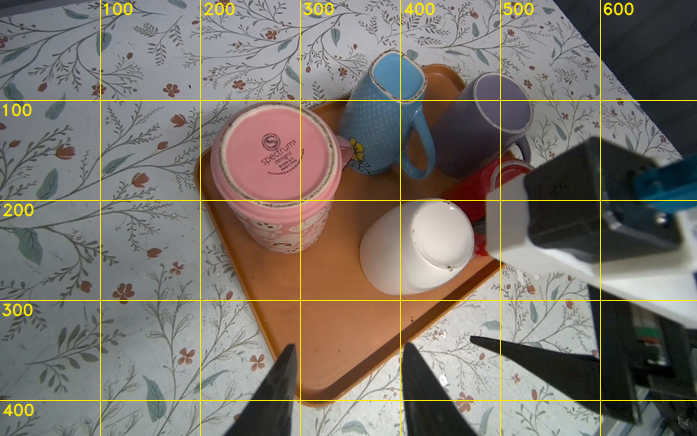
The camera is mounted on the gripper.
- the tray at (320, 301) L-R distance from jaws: 27 millimetres to the left.
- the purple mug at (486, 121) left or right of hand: Right.
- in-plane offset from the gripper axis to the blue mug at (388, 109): 38 millimetres to the right and 70 millimetres up.
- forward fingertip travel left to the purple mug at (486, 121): 199 millimetres.
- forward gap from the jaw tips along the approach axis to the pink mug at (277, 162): 101 millimetres.
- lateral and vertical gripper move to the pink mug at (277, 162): 46 millimetres to the left and 45 millimetres up.
